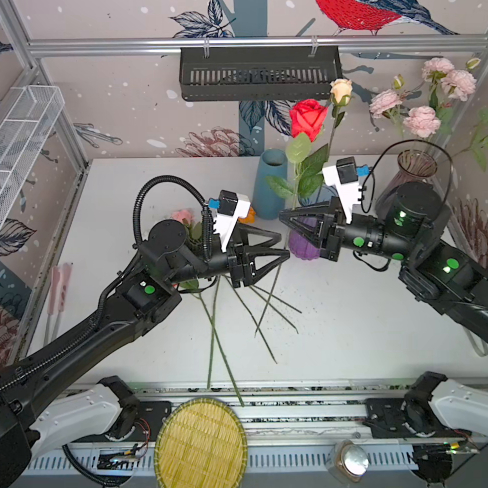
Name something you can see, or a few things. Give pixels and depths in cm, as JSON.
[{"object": "black hanging basket shelf", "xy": [244, 71], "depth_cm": 110.3}, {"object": "yellow woven bamboo tray", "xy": [201, 450], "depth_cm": 70.4}]
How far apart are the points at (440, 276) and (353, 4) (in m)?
0.73
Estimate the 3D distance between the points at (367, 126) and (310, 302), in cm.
63.1
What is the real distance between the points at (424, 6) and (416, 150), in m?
0.36
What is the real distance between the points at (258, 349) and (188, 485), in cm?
28.4
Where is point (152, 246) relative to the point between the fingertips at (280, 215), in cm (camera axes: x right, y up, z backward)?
-19.4, -4.0, 7.3
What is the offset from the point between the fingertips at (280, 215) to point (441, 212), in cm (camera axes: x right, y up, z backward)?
18.9, 1.3, 13.3
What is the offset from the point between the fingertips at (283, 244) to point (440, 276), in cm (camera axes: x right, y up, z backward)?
18.9, -2.1, 13.8
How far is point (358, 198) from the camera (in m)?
0.55
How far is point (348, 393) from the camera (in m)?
0.81
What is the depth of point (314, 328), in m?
0.88
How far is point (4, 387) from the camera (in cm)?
41.4
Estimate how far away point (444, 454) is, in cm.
70.6
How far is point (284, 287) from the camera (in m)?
0.95
